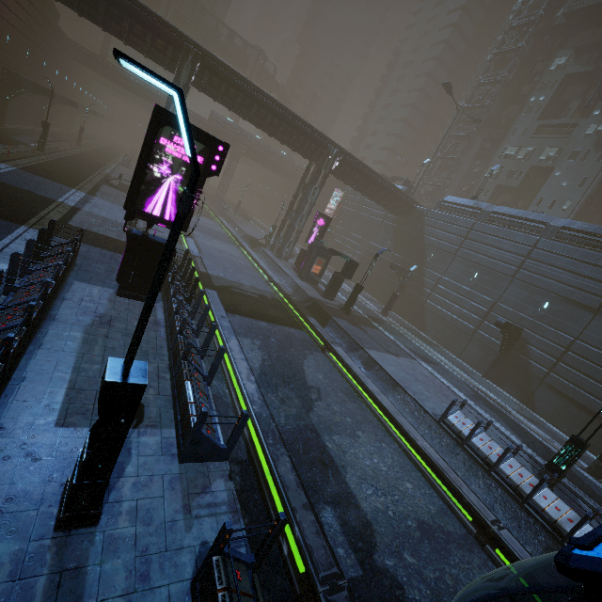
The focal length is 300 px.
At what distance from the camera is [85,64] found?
44219 mm

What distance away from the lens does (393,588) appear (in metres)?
6.64

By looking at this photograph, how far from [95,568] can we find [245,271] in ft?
73.1

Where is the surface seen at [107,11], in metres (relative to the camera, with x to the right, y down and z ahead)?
(-12.07, -18.06, 18.80)

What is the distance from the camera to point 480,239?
2844 cm

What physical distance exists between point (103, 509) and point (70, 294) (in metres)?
6.90

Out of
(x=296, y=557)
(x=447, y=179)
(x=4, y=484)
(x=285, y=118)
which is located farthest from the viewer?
(x=447, y=179)

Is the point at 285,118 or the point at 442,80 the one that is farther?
the point at 442,80

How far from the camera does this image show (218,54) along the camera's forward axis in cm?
6216

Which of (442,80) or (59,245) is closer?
(59,245)

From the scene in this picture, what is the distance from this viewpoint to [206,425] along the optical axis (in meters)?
6.23

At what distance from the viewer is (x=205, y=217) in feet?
136

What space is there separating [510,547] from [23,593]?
10.9 m

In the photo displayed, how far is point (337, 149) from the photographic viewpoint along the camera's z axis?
29.0m

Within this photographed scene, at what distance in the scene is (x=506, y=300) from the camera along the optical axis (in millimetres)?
25500

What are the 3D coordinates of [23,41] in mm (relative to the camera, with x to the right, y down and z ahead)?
(-26790, -25061, 29109)

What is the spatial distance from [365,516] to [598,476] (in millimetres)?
15697

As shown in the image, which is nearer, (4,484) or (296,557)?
(4,484)

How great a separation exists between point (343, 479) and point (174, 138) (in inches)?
449

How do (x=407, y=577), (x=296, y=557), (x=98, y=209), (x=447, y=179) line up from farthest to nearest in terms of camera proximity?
1. (x=447, y=179)
2. (x=98, y=209)
3. (x=407, y=577)
4. (x=296, y=557)

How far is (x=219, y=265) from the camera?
23.4m

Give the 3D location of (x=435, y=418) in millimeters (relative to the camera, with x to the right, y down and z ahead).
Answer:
(5848, 5109, 13133)

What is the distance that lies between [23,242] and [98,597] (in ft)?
38.2
